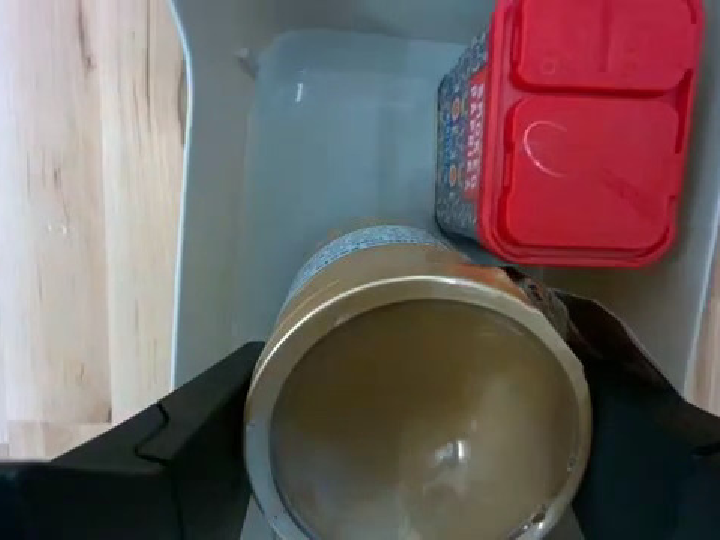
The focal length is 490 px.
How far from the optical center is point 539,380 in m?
0.079

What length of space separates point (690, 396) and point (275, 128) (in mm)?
209

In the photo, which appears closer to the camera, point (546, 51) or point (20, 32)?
point (546, 51)

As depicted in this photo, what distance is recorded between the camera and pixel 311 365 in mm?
78

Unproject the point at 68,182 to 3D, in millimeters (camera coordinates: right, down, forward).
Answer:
(-116, -35, 191)

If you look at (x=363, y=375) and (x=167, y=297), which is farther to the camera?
(x=167, y=297)

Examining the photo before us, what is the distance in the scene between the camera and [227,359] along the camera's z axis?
9.5 centimetres

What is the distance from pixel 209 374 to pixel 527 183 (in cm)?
7.7

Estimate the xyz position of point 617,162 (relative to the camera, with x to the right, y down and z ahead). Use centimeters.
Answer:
(5.7, -2.4, 10.7)

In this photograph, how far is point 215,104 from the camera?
0.186 m

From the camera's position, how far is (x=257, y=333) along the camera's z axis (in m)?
0.197

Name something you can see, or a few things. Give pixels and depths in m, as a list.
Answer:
- round can [414, 393]: 0.079 m
- red-lidded box [576, 120]: 0.106 m

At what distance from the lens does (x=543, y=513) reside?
0.082 metres

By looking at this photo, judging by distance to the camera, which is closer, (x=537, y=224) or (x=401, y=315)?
(x=401, y=315)

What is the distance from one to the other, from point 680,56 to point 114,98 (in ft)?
0.609

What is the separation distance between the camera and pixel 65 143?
0.189m

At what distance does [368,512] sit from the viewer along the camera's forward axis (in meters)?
0.082

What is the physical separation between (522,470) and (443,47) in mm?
159
